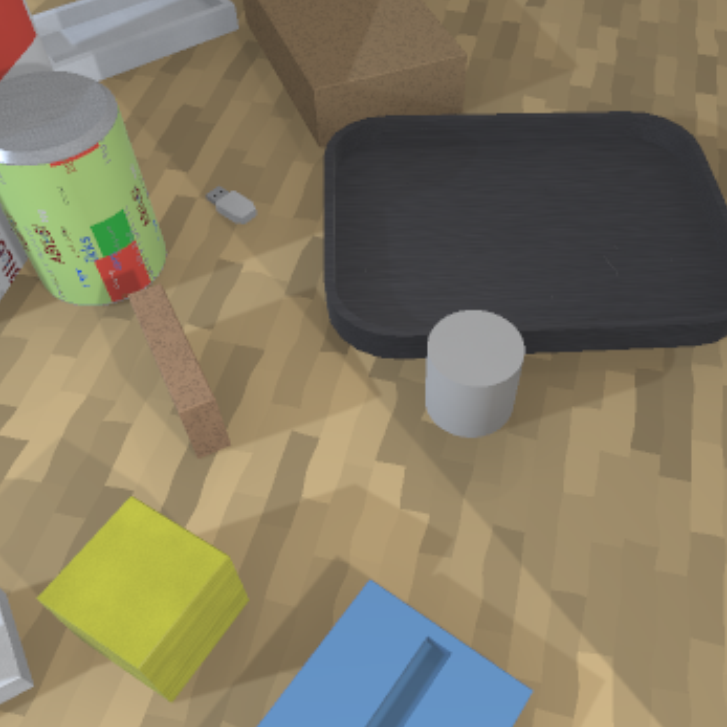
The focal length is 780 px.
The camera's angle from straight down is 37 degrees.
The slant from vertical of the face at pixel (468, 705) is 90 degrees.
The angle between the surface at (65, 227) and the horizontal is 90 degrees.
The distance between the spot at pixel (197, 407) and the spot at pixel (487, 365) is 141 mm.
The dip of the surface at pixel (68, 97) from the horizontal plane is 0 degrees.
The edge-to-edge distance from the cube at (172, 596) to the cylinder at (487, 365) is 131 mm.
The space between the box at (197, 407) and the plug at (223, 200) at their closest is 94 mm.
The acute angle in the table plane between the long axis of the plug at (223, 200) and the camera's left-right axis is 42 degrees.
